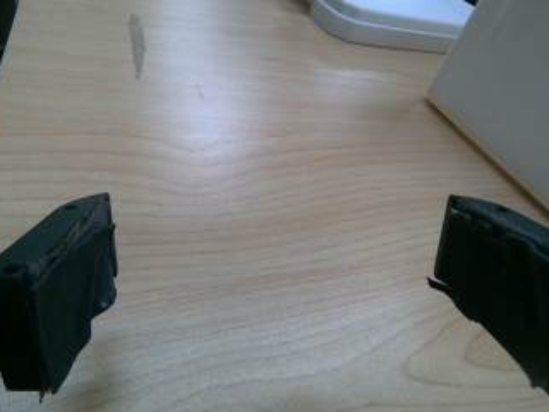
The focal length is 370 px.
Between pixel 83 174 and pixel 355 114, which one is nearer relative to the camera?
pixel 83 174

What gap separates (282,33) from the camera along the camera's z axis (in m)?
0.377

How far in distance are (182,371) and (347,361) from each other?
2.49 inches

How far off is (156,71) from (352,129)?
0.480 ft

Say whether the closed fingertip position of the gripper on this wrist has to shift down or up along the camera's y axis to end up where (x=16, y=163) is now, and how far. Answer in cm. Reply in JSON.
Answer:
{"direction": "up", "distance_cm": 2.7}

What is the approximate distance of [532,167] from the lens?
0.882 feet

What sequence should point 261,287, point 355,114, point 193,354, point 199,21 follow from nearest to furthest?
point 193,354, point 261,287, point 355,114, point 199,21

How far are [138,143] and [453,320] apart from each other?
18.0cm

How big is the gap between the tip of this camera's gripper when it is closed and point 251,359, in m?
0.053

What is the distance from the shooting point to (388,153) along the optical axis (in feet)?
0.874

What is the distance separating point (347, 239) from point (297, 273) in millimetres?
39

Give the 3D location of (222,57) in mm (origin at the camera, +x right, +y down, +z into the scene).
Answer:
(-43, -122, 302)

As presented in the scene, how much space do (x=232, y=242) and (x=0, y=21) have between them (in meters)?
1.619

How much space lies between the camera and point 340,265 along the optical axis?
0.590 ft

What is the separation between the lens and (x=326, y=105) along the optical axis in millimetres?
292

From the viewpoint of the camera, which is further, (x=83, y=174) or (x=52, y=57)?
(x=52, y=57)

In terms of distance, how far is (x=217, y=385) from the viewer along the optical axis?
0.125 meters

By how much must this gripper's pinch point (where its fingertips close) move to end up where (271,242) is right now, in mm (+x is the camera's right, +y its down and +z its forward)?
(0, 10, 63)

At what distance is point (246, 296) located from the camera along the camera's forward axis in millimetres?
153

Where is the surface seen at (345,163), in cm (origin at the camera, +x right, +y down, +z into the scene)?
(4.4, -2.7, 24.2)

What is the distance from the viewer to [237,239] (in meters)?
0.172

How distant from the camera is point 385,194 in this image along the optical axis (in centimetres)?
23.0

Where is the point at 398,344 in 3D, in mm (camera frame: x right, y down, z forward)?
(51, 57, 159)

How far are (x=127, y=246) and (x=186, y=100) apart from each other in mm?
125

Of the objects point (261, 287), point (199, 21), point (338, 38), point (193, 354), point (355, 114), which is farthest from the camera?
point (338, 38)

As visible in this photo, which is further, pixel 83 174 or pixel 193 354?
pixel 83 174

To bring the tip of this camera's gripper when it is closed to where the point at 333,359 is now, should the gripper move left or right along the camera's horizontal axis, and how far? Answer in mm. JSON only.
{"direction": "right", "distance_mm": 24}
